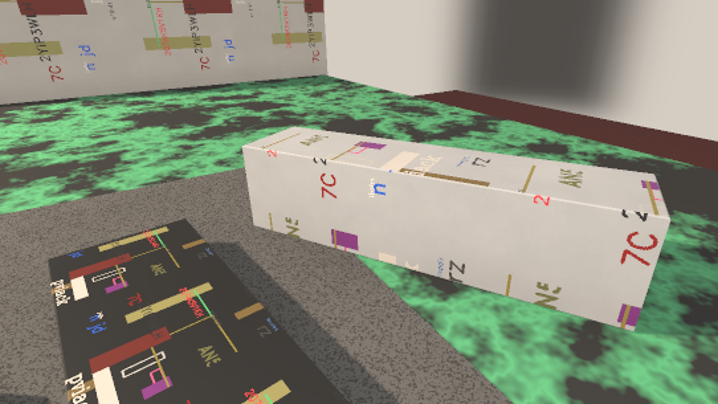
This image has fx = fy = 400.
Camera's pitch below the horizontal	25°
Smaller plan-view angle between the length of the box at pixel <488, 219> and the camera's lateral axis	29°
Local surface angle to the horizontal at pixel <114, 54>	90°
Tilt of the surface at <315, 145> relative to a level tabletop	0°
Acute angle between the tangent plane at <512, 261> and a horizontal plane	90°
